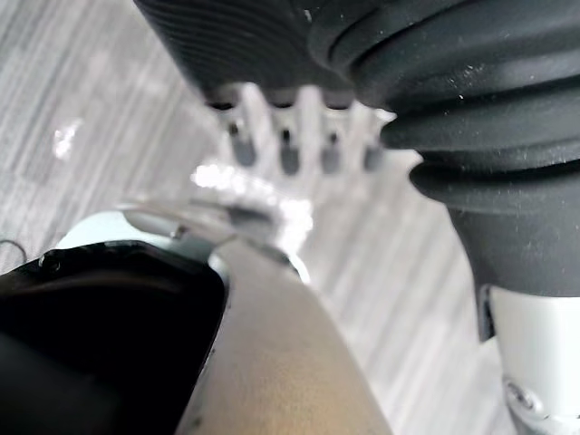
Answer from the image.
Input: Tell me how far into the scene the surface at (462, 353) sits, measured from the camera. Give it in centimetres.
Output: 71.2
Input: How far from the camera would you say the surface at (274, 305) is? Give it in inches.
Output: 3.0
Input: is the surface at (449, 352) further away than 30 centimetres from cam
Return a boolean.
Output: True
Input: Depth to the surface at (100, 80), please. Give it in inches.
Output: 19.7
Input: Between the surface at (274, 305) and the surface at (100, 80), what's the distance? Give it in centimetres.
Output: 62.4
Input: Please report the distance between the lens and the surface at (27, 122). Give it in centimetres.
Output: 49.2
